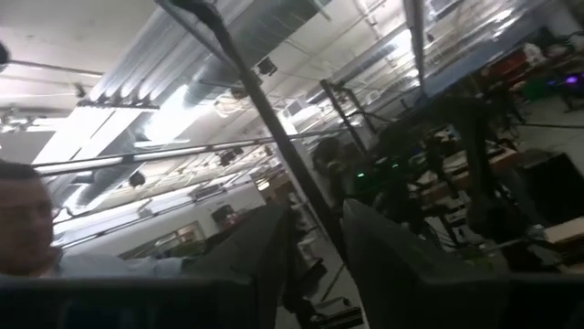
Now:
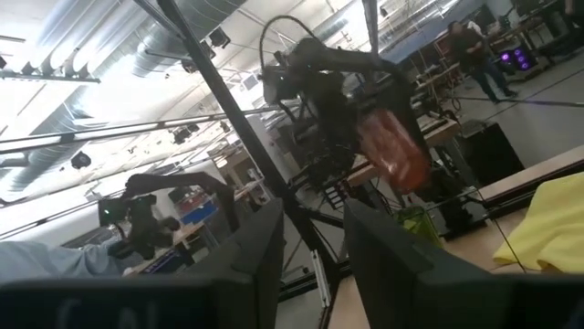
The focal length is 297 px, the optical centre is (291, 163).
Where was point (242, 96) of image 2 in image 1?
[286, 121]
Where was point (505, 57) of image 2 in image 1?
[571, 80]
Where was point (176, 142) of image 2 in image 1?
[221, 164]
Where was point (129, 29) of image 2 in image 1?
[187, 61]
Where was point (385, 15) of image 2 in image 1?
[432, 40]
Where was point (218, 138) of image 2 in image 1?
[261, 161]
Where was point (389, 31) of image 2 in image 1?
[436, 56]
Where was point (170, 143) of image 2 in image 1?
[215, 165]
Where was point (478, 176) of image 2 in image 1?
[542, 211]
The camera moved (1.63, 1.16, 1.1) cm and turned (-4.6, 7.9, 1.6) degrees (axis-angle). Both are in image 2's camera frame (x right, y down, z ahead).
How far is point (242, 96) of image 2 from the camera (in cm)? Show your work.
Match in image 1: (286, 121)
Lens distortion: small
With the camera's turn undone = (286, 121) rotated by (4.6, -7.9, -1.6) degrees = (243, 96)
Parallax in x = 243 - 242 = 1 px, too small to triangulate
Estimated depth ≈ 463.0 cm
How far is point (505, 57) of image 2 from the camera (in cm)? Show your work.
Match in image 1: (571, 80)
Lens distortion: small
With the camera's turn undone = (571, 80) rotated by (4.6, -7.9, -1.6) degrees = (505, 58)
Parallax in y = 58 - 57 = 1 px, too small to triangulate
Estimated depth ≈ 409.0 cm
